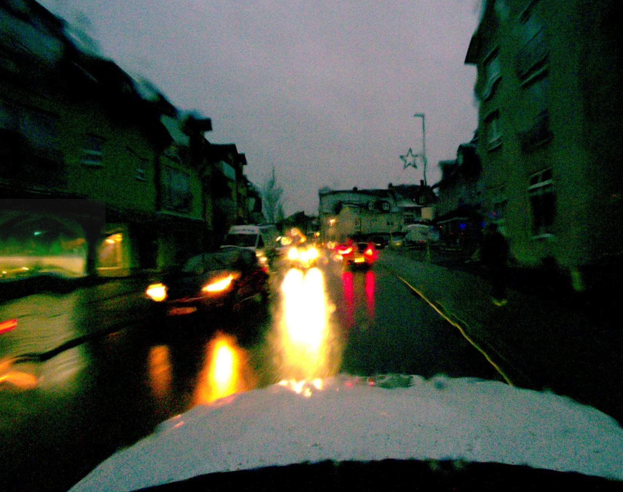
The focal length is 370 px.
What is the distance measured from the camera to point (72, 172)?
14619 millimetres

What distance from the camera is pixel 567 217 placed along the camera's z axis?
10214 millimetres

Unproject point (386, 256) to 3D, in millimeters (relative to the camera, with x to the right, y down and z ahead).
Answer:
(4080, 549, 18967)

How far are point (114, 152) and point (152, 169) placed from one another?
9.41 ft

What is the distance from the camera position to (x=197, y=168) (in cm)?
2475

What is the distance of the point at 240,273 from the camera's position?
882 centimetres

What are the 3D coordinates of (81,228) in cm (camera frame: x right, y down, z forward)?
(-803, -64, 1505)

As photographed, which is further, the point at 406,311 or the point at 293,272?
the point at 293,272

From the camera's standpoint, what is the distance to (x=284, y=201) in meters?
33.1

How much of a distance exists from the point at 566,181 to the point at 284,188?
81.3 feet

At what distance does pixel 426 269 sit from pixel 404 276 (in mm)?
2099

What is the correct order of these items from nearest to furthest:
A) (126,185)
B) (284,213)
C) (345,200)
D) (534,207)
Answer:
(534,207), (126,185), (284,213), (345,200)

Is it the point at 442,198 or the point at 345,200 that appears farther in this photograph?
the point at 345,200

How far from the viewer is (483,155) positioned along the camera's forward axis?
16.5 m

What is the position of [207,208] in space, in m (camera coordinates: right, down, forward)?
(-7.15, -2.73, 28.58)

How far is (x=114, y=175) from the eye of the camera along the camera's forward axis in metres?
16.9

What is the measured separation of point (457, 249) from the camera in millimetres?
29113

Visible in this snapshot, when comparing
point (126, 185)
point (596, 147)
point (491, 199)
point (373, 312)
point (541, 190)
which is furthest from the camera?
point (126, 185)

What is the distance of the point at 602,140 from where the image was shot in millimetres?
9181

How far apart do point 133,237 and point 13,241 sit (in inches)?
298

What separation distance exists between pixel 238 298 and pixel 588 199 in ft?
32.2

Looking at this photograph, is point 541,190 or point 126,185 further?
point 126,185

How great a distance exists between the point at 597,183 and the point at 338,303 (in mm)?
8179
